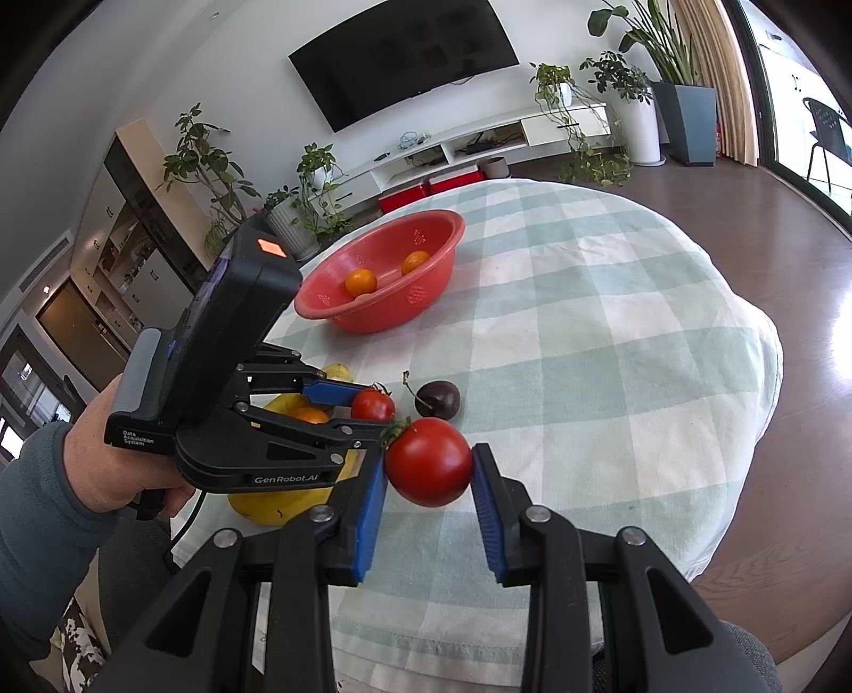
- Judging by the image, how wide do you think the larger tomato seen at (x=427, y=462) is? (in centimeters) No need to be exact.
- 3 centimeters
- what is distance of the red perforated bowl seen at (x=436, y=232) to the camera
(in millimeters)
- 344 millimeters
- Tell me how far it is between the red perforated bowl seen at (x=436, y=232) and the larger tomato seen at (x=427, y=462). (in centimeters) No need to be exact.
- 30 centimeters
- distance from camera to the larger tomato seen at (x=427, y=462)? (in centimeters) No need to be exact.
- 10 centimeters
